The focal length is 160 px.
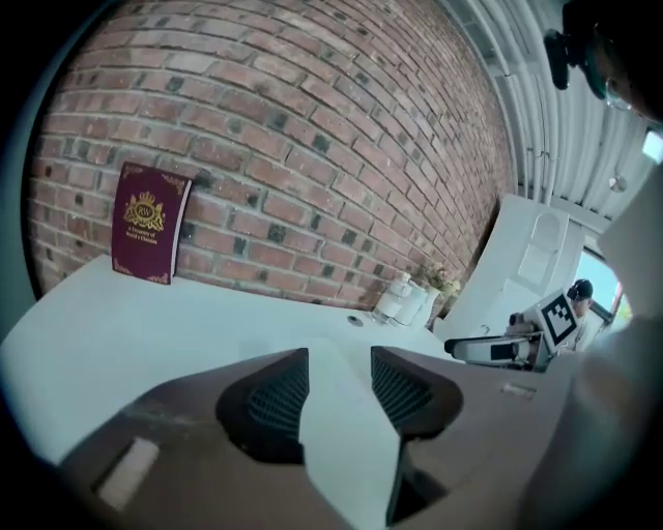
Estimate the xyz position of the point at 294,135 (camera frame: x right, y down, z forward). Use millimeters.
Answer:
(-86, -285, 267)

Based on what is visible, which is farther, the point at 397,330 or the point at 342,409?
the point at 397,330

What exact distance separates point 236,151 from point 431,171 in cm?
60.4

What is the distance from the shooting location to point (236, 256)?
0.326 metres

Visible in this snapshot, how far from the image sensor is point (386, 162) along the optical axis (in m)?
0.381

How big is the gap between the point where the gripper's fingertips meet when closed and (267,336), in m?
0.234

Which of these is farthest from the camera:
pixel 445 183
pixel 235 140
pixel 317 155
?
pixel 445 183

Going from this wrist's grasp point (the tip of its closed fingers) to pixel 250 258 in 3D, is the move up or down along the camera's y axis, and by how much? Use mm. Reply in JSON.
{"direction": "up", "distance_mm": 78}

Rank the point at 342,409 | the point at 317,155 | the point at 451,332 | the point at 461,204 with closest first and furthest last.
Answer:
the point at 342,409, the point at 317,155, the point at 461,204, the point at 451,332

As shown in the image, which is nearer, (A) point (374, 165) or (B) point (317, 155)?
(B) point (317, 155)

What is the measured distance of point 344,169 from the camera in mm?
347

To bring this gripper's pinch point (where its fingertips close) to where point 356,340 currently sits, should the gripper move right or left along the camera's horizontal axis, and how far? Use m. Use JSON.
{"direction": "right", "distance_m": 0.050}

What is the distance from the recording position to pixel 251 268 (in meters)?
0.354

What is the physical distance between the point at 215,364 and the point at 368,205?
487 mm

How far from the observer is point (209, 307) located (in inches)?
10.25

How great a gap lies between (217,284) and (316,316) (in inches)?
10.63

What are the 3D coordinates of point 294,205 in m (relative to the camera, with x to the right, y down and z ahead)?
(-0.093, -0.145, 0.338)

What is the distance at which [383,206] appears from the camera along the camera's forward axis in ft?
1.461

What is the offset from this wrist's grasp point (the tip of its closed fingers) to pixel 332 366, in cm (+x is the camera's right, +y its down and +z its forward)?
(-1.4, 14.1, 16.8)

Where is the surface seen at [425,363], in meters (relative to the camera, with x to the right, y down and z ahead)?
(0.043, 0.046, 0.062)

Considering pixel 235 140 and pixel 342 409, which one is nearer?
pixel 342 409

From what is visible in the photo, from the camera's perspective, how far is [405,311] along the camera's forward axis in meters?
0.540

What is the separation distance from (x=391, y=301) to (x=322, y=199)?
386mm

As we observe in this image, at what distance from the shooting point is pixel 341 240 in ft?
1.422

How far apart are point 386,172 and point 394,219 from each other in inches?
6.06

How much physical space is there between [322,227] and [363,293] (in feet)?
0.979

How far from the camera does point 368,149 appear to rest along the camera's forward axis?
0.345 meters
